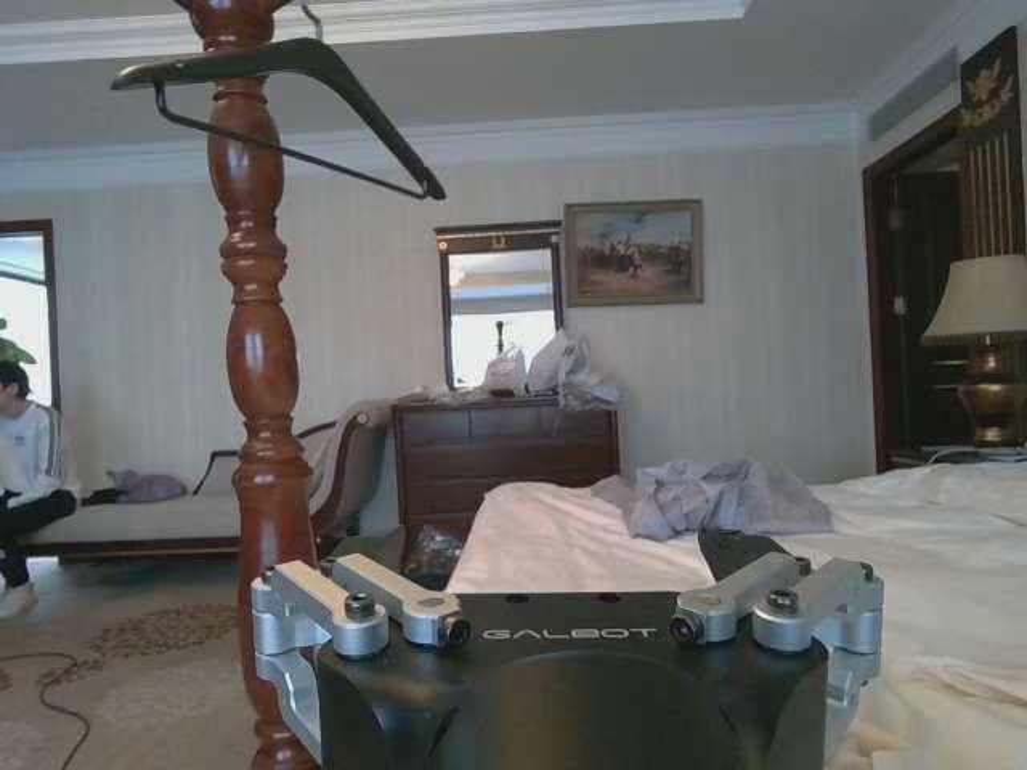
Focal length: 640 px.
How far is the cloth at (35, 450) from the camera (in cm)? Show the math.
Physical size ~ 44.4 cm
Opposite edges: (28, 408), (43, 498)
Apparent size = sqrt((43 - 28)**2 + (498 - 408)**2) = 91 px
Depth = focal length * physical size / apparent size = 640 * 44.4 / 91 = 312.3 cm
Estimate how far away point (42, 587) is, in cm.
328.5
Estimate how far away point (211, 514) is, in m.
3.12
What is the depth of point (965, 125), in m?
2.78
